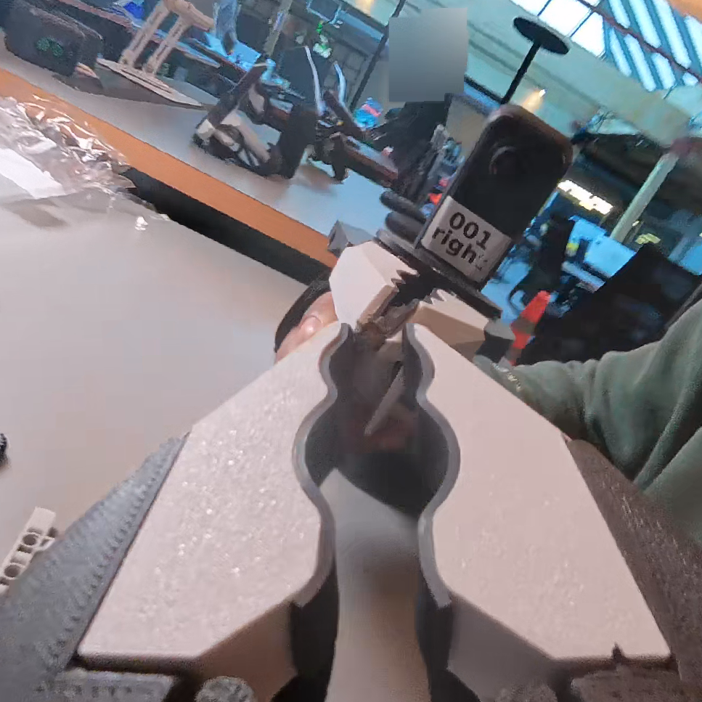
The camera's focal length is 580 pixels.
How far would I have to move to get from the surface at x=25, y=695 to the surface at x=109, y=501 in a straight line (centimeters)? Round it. about 3 cm
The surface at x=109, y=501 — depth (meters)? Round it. about 0.08 m
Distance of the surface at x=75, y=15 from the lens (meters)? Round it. about 3.32 m
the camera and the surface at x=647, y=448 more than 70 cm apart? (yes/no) no
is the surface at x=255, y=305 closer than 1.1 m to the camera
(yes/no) yes
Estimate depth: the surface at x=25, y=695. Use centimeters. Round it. about 6 cm
